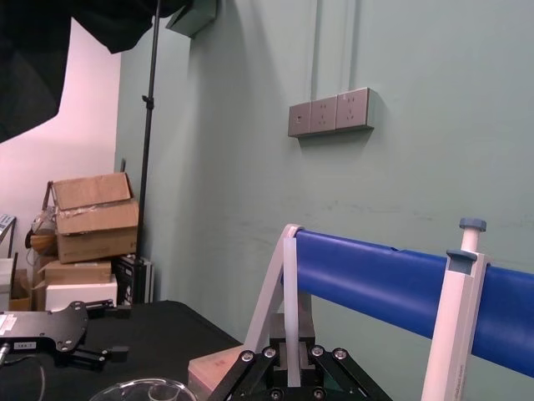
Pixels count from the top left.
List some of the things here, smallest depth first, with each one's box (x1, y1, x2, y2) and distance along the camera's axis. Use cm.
1. blue plastic roll: [296, 230, 534, 378]; 29.3 cm
2. wall power socket: [288, 88, 377, 138]; 75.6 cm
3. black softbox: [0, 0, 192, 142]; 111.9 cm
4. white box: [0, 259, 13, 311]; 127.9 cm
5. white box: [45, 275, 118, 312]; 152.1 cm
6. brown cardboard box: [40, 261, 111, 286]; 163.4 cm
7. brown cardboard box: [52, 173, 139, 263]; 167.7 cm
8. brown cardboard box: [8, 270, 31, 312]; 198.9 cm

